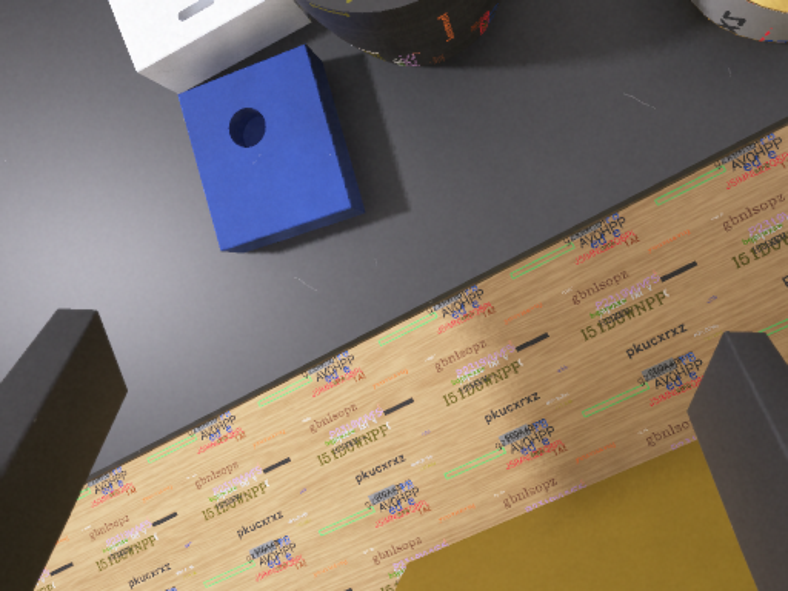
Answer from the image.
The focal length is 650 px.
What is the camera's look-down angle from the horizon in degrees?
78
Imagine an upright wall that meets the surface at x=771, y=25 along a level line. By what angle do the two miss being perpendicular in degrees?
90
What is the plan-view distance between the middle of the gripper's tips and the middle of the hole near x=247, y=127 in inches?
5
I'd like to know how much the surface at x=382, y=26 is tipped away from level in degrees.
88
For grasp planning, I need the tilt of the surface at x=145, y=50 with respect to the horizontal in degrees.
0
